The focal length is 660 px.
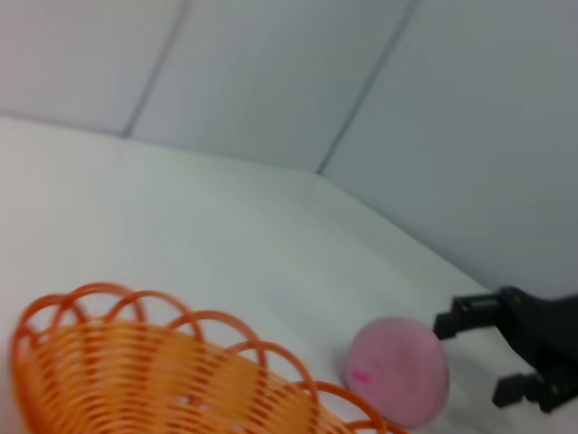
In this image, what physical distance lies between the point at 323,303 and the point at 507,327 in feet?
0.411

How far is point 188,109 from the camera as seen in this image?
642 mm

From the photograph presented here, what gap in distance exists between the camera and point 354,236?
701 millimetres

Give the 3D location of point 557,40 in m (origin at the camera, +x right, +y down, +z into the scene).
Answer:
(0.311, -0.204, 0.773)

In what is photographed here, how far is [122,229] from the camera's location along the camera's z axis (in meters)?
0.414

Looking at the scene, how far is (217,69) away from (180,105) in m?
0.050

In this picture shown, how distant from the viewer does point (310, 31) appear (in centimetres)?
71.0

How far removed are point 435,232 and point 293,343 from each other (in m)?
0.487

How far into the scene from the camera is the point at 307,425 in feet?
0.902

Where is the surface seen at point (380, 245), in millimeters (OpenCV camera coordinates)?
(100, 31, 726)

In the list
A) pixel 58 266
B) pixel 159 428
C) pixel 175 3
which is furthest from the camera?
pixel 175 3

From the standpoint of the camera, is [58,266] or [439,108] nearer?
[58,266]

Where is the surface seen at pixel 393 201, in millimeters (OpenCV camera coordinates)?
(137, -20, 867)

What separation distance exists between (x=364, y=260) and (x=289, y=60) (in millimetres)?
236

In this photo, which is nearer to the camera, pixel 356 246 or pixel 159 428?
pixel 159 428

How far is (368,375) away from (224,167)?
1.176 ft

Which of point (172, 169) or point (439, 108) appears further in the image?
point (439, 108)

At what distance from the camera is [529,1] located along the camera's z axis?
2.570 feet

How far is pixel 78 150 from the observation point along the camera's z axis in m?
0.500

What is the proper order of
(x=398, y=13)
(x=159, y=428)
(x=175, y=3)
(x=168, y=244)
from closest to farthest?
(x=159, y=428) → (x=168, y=244) → (x=175, y=3) → (x=398, y=13)

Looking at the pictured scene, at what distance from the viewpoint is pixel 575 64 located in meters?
0.766

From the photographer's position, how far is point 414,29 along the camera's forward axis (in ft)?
2.768

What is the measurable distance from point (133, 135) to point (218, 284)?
24.3 cm
